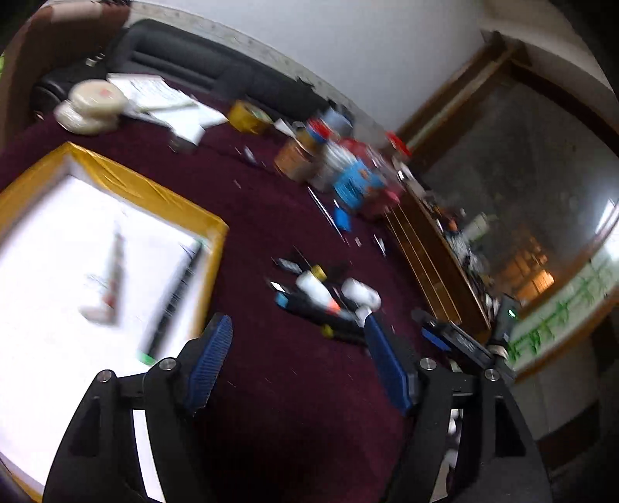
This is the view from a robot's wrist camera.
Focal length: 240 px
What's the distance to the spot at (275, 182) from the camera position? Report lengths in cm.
46.9 cm
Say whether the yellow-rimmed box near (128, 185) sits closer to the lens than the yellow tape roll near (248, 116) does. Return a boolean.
true
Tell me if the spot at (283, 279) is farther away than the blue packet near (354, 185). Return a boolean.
false
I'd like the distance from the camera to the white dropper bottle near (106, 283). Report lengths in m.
0.161 m
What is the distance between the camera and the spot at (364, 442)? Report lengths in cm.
22.5 cm
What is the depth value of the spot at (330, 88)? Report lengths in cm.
141.9 cm
